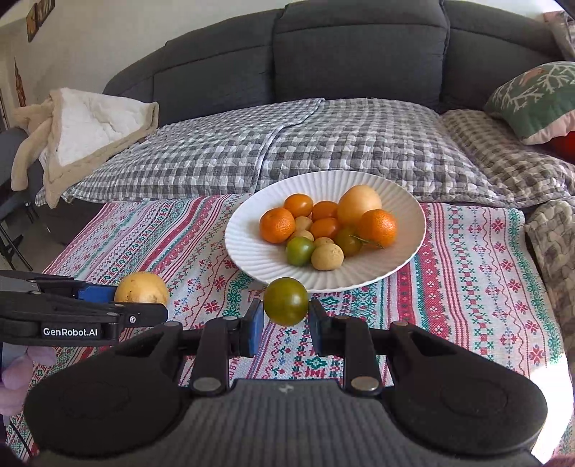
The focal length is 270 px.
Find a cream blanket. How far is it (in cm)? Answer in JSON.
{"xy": [76, 130], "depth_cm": 86.3}
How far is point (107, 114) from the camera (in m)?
0.971
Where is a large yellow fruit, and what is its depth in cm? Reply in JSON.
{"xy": [142, 287], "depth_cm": 18.6}
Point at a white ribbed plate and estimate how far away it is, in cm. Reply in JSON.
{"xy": [262, 260], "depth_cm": 25.8}
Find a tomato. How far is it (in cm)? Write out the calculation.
Location: (286, 294)
Edges: (285, 277), (285, 326)
Size in the image = 326 - 277 = 49 px
True size ~ 2.6 cm
Distance from the camera = focal length * true size / size in the image = 270 * 2.6 / 49 = 14.3 cm
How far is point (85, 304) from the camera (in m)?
0.120
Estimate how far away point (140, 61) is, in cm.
100.1
